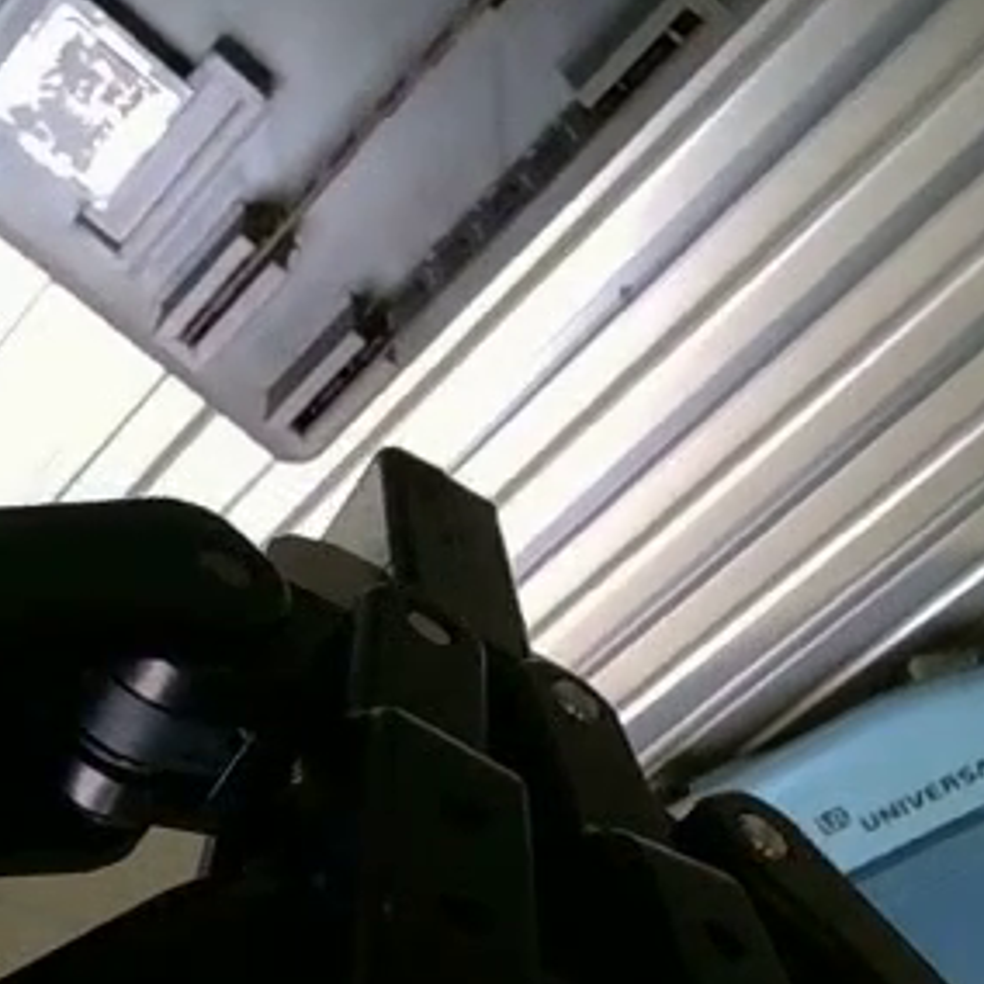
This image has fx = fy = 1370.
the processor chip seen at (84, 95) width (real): 3.7 centimetres
